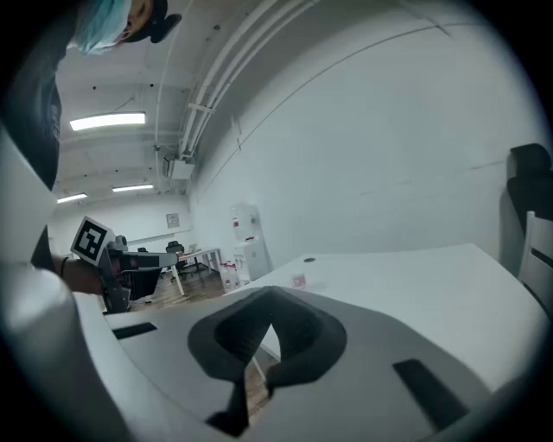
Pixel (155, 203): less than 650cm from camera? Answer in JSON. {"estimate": true}
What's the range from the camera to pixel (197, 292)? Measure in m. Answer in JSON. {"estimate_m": 2.078}
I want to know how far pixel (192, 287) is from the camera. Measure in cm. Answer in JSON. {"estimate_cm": 233.4}
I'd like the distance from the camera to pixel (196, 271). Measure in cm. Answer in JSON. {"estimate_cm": 334.9}
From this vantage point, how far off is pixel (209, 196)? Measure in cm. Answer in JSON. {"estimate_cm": 263.2}
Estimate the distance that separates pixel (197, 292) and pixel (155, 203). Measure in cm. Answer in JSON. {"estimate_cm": 386.1}
